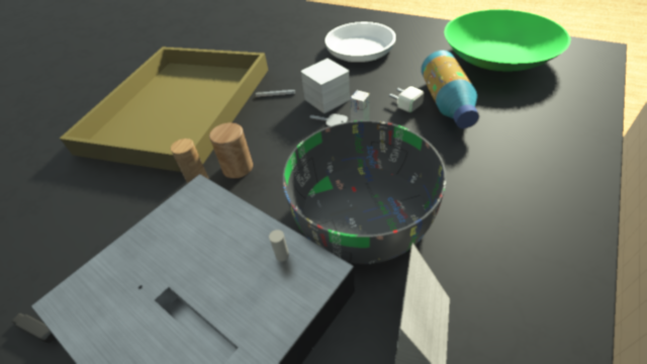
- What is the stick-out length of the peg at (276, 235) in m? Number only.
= 0.031
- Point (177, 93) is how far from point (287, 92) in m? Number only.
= 0.195
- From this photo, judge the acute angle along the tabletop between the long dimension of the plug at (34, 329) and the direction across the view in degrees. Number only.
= 23
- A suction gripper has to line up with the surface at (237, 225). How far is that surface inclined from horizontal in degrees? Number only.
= 0
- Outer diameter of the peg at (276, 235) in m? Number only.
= 0.013
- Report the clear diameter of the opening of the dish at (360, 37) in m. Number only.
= 0.121
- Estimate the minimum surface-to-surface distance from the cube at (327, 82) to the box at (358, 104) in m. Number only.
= 0.051
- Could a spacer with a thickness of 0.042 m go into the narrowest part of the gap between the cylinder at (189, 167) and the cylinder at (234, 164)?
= no
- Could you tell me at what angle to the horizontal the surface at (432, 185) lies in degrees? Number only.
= 78
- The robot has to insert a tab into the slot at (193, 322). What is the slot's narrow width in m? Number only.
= 0.016
